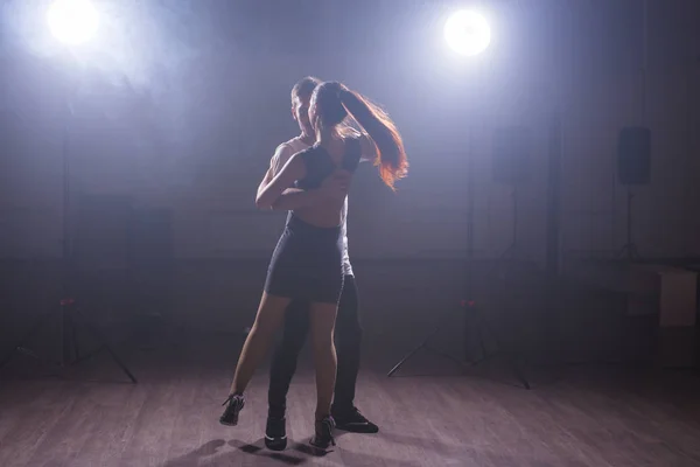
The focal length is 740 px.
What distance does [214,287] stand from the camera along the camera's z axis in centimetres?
584

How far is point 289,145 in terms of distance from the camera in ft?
9.32

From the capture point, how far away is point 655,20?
6.58m

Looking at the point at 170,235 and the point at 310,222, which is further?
the point at 170,235

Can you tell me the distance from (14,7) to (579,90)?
476cm

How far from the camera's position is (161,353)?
468cm

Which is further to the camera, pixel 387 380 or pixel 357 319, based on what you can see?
pixel 387 380

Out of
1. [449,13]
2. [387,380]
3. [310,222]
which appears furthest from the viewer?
[449,13]

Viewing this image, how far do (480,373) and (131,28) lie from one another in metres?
3.60

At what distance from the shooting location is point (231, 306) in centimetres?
571

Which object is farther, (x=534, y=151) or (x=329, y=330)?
(x=534, y=151)

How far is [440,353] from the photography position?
421 centimetres

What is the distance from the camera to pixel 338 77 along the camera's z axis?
20.2 feet

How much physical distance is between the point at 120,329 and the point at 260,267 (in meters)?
1.28

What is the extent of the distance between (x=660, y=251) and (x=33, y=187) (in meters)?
5.55

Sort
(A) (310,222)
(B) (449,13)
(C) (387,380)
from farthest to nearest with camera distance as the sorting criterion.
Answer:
(B) (449,13) > (C) (387,380) > (A) (310,222)

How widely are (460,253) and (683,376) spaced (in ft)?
8.88

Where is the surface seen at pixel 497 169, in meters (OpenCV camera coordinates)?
(1.23, -0.53, 6.20)

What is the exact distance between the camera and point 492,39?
6234 millimetres

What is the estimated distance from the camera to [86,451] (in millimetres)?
2871

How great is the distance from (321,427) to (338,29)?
3914 millimetres

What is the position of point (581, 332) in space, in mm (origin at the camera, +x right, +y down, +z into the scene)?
(1583, 674, 5082)

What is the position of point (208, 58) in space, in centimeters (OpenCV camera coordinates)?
(-113, -139, 593)
